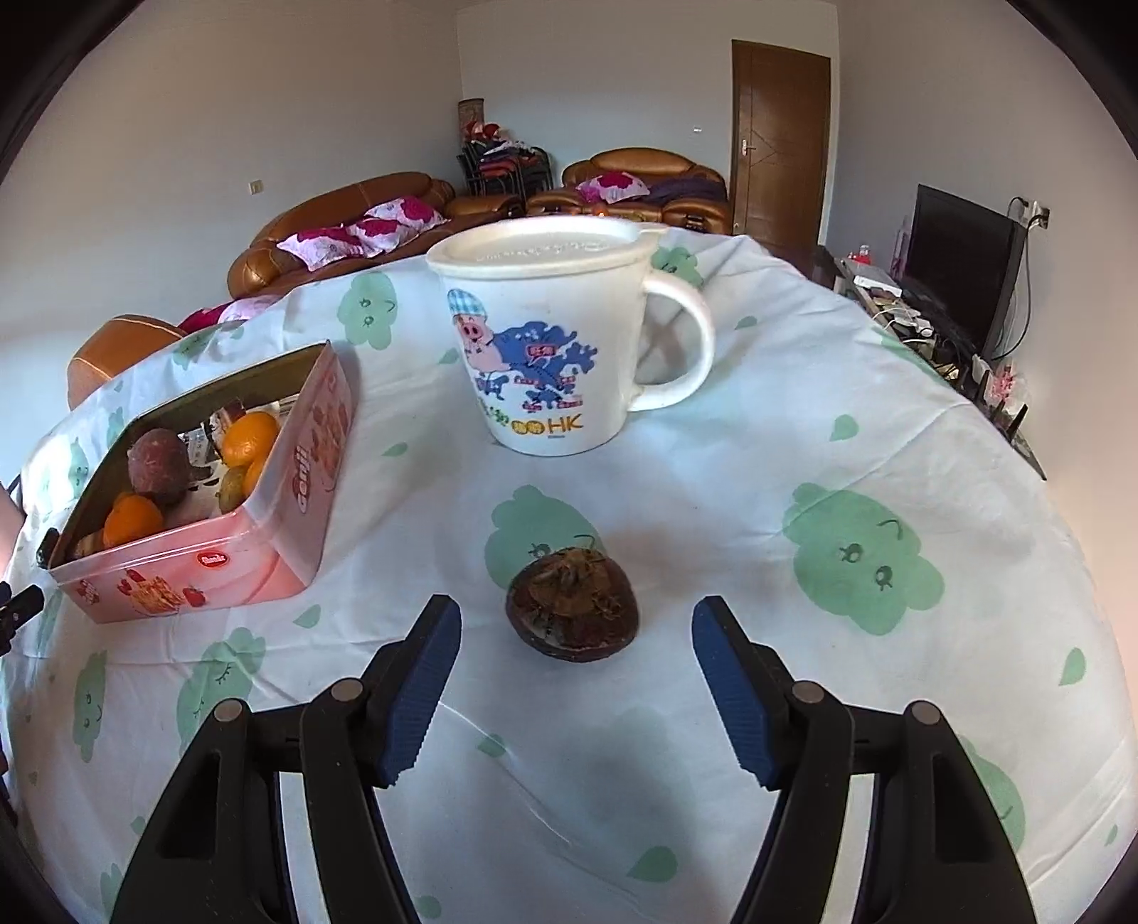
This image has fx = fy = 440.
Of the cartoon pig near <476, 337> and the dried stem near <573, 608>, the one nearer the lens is the dried stem.
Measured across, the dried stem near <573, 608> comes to 38 mm.
